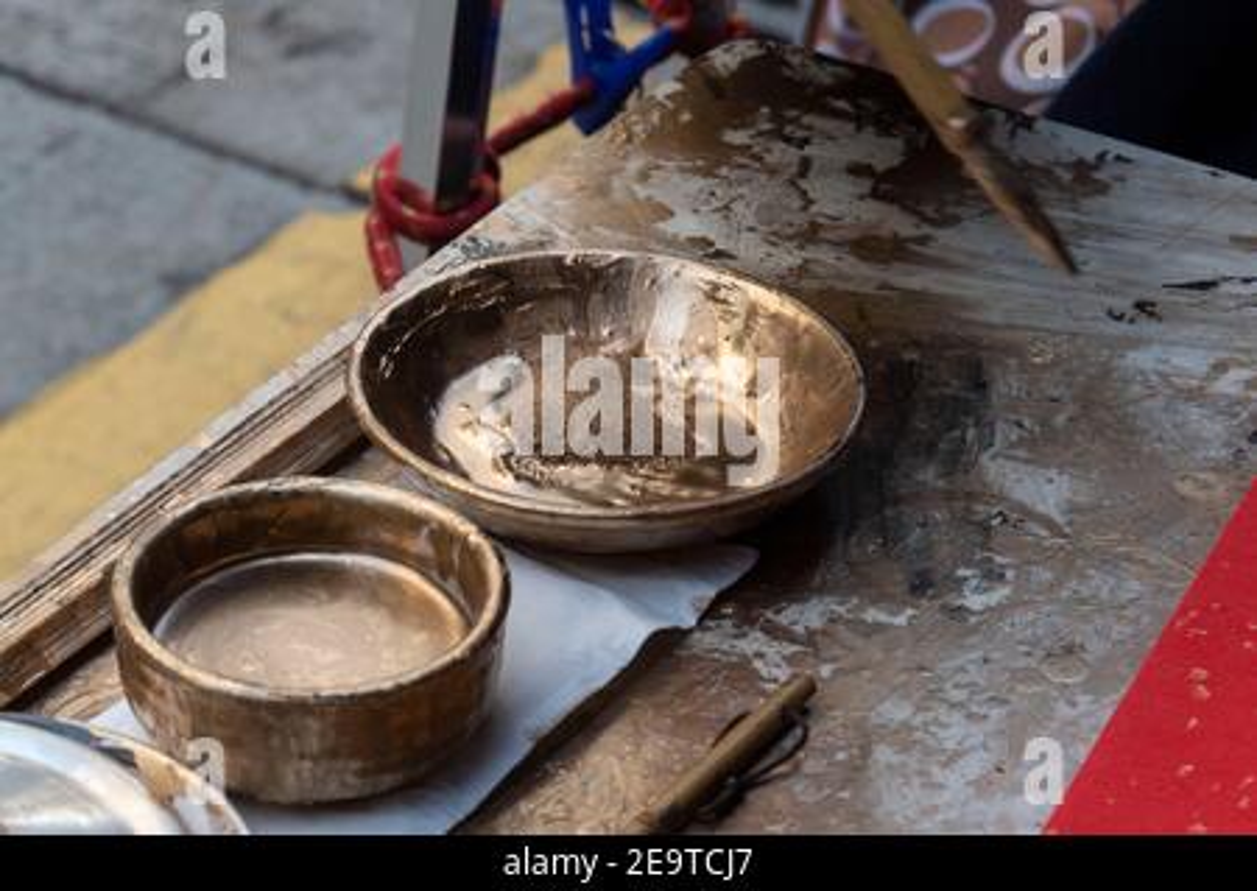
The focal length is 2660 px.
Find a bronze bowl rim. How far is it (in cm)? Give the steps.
Location: (576, 506)
Edge pixels: (347, 384), (861, 406)
Size in pixels = sqrt((861 - 347)^2 + (406 - 384)^2) = 514 px
True size: about 17.0 cm
Distance = focal length * true size / size in pixels = 2660 * 17.0 / 514 = 88.0 cm
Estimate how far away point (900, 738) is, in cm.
85.6
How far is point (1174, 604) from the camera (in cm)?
91.3
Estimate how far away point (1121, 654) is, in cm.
89.1
